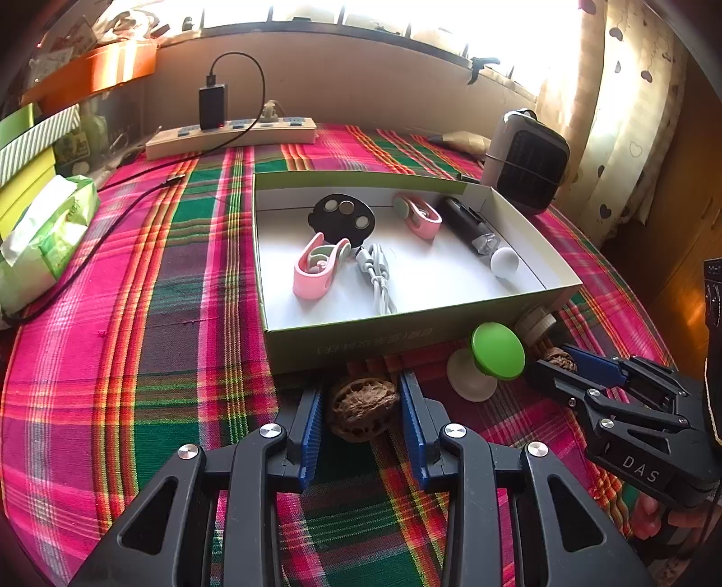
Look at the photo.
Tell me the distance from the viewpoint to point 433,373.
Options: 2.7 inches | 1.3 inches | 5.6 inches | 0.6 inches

5.6 inches

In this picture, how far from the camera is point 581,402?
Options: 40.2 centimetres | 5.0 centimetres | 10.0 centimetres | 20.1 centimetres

10.0 centimetres

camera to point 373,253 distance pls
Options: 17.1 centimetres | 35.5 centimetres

17.1 centimetres

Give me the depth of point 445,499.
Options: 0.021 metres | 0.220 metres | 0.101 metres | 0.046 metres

0.101 metres

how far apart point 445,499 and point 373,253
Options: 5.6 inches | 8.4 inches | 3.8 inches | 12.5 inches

5.6 inches

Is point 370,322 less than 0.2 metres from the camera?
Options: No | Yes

Yes

